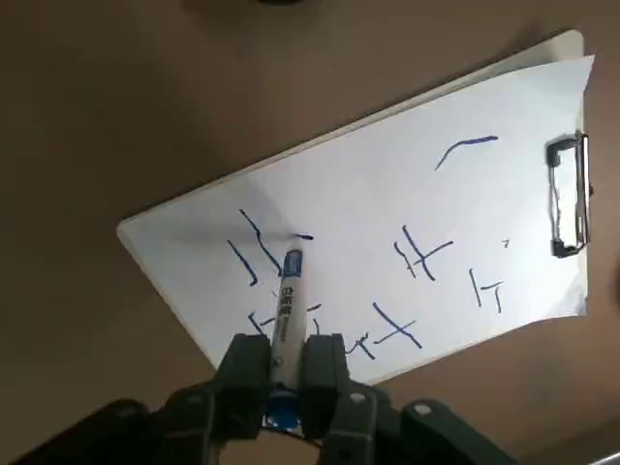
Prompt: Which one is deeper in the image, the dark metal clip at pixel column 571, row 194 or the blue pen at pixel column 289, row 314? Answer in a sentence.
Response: Of the blue pen at pixel column 289, row 314 and the dark metal clip at pixel column 571, row 194, the one sitting further away is the dark metal clip.

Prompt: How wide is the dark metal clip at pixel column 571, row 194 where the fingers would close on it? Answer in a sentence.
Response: The physical width of the dark metal clip at pixel column 571, row 194 comes out to 3.1 centimeters.

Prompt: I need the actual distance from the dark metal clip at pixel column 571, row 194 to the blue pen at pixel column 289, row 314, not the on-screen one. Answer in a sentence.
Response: The distance separating the dark metal clip at pixel column 571, row 194 and the blue pen at pixel column 289, row 314 is roughly 23.4 centimeters.

